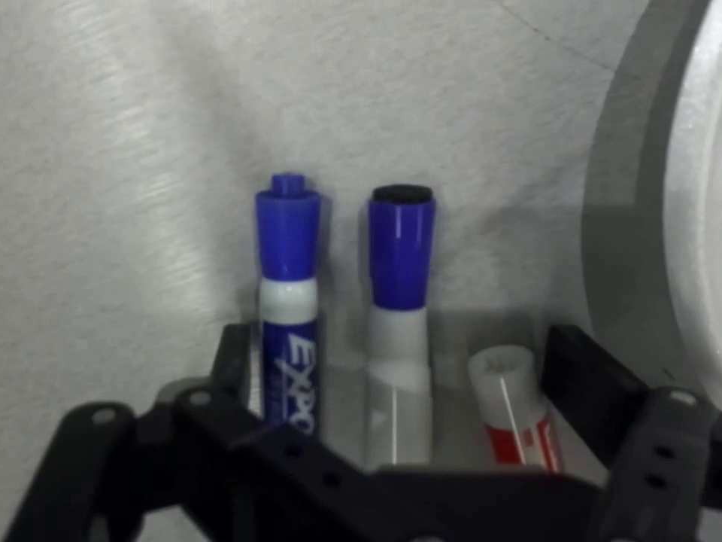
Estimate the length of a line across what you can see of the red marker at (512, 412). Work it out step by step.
Physical size ≈ 1.9 cm
Edge pixels: (482, 422), (547, 402)
Apparent size = √((547 − 482)² + (422 − 402)²) = 68 px
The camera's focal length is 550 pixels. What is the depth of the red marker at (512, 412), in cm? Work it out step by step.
Depth = focal length × physical size ÷ apparent size = 550 × 1.9 ÷ 68 = 15.4 cm
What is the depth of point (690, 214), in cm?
13.2
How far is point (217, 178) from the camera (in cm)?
16.1
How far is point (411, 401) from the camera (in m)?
0.159
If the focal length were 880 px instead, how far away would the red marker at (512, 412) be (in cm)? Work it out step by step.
Depth = focal length × physical size ÷ apparent size = 880 × 1.9 ÷ 68 = 24.6 cm
